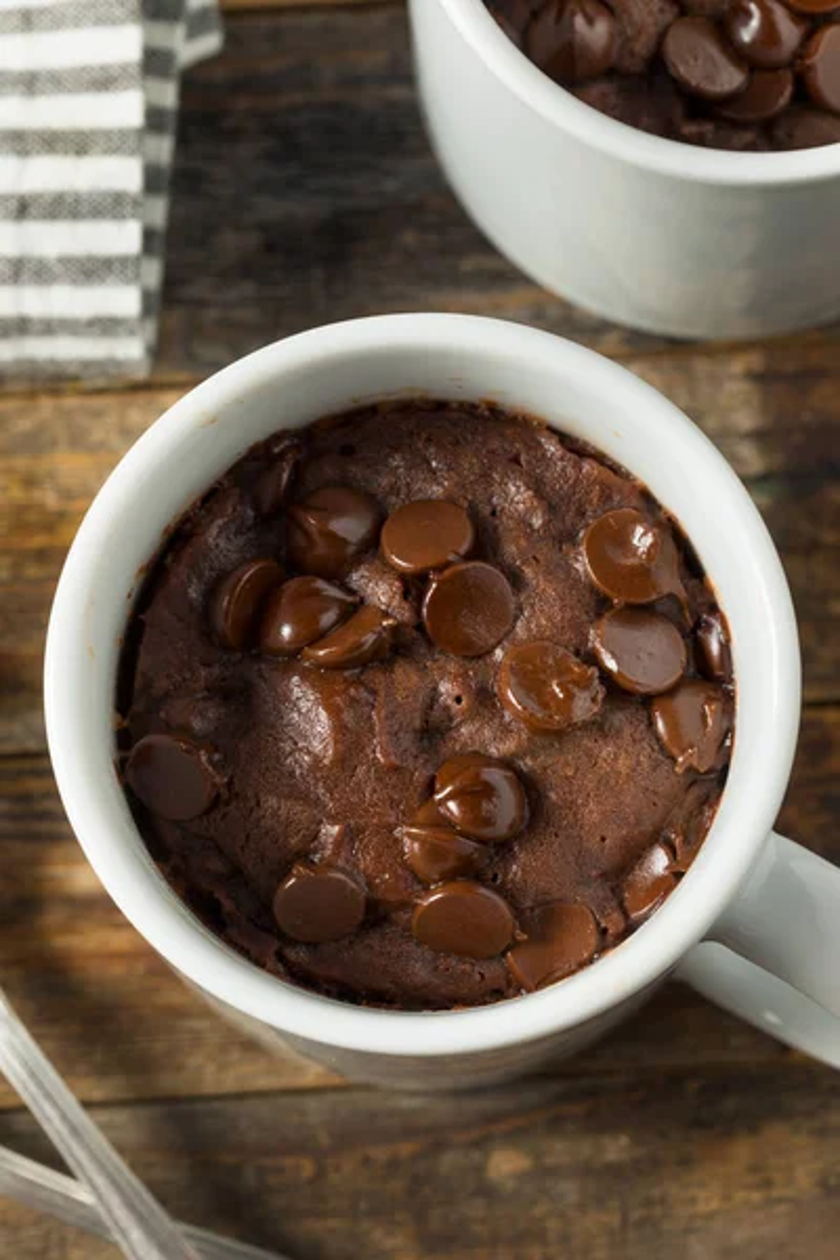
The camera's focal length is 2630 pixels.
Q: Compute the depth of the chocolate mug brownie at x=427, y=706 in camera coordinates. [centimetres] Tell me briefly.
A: Depth: 31.1 cm.
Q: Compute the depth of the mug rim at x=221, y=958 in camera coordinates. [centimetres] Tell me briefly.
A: Depth: 29.6 cm.
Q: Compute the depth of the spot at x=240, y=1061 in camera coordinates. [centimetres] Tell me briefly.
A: Depth: 37.1 cm.
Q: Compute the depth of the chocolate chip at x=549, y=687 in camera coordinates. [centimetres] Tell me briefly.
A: Depth: 30.7 cm.
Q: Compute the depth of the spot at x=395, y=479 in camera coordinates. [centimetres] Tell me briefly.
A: Depth: 32.0 cm.
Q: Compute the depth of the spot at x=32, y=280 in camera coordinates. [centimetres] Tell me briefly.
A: Depth: 37.9 cm.
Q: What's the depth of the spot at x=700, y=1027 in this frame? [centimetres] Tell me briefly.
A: 37.1 cm, roughly.
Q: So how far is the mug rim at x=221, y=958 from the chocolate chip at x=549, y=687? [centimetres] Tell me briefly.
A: About 4.9 cm.
